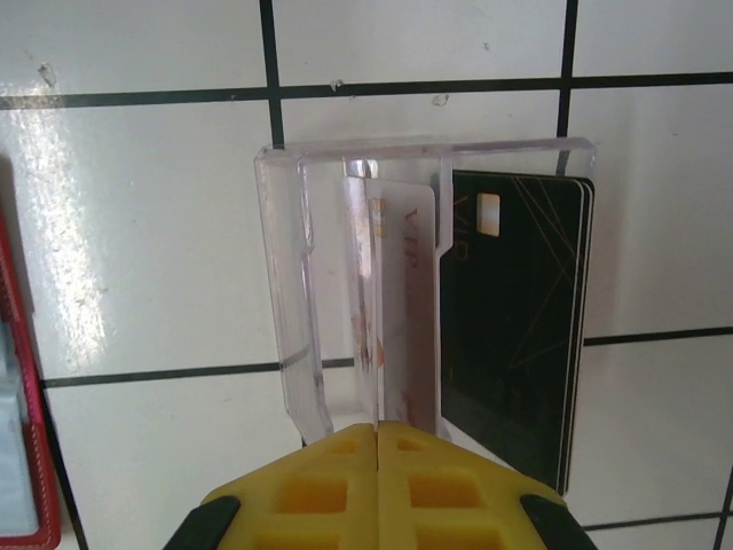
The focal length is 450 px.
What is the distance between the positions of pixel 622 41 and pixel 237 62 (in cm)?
13.0

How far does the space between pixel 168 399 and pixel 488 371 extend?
12.4 cm

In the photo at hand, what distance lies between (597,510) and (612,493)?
11mm

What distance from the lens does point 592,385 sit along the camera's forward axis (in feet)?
0.633

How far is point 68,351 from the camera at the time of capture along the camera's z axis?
0.168 m

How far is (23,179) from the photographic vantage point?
0.150 metres

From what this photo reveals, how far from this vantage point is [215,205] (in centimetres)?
15.7

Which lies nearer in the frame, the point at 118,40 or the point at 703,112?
the point at 118,40

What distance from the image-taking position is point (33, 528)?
18.2 centimetres

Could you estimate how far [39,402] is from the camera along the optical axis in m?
0.171

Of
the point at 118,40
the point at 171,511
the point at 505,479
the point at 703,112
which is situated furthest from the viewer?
the point at 171,511

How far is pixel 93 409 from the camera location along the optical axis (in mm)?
176

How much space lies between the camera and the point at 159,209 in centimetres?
15.6

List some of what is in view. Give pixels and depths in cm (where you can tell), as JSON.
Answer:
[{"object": "gold chip", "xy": [489, 214], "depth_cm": 12.3}, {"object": "pale greyish card", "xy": [408, 309]}, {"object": "clear plastic box", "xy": [296, 287]}]

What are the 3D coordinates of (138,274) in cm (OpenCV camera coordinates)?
(-8.2, -0.2, 16.2)

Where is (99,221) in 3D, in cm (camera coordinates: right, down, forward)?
(-9.3, -2.0, 15.6)

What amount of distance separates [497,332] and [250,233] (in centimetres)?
9.1

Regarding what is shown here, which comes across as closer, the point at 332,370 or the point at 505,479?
the point at 505,479
